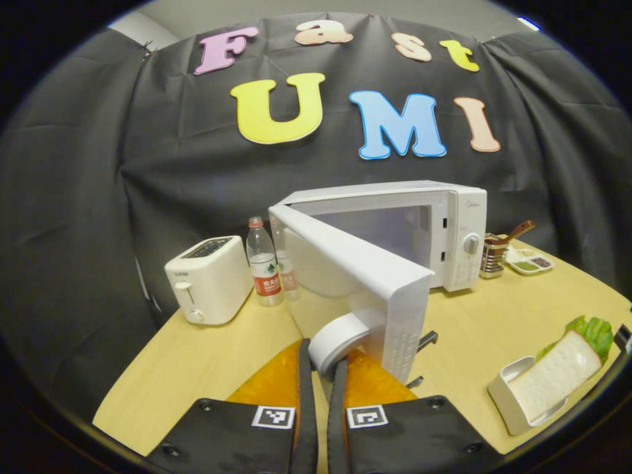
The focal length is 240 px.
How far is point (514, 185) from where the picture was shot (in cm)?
76.4

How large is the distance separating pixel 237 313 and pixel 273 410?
517 mm

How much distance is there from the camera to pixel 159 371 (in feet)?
0.994

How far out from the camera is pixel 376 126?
0.723 metres

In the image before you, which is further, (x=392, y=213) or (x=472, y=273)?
(x=392, y=213)

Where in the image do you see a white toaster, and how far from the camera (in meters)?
(208, 278), 0.448 meters

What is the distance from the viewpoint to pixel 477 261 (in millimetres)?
432

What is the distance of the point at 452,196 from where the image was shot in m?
0.392

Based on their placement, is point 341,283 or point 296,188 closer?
point 341,283

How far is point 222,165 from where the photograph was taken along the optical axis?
28.42 inches

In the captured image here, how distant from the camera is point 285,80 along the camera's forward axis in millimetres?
677

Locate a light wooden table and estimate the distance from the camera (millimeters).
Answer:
[198, 358], 358 millimeters

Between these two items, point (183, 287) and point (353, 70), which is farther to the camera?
point (353, 70)

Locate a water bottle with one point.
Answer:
(264, 264)

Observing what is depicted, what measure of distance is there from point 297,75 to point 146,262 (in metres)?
1.051

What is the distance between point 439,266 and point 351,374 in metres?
0.449

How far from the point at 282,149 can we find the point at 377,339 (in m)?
0.748

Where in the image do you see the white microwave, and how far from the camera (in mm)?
(436, 220), 427 mm

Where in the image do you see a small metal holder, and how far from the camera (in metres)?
(493, 253), 0.477 metres

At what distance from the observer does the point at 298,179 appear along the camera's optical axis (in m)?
0.761

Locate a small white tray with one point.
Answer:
(504,401)

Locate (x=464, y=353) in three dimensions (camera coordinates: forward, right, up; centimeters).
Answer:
(28.9, 25.6, -22.8)

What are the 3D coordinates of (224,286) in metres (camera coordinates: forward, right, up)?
(0.492, -0.211, -0.130)
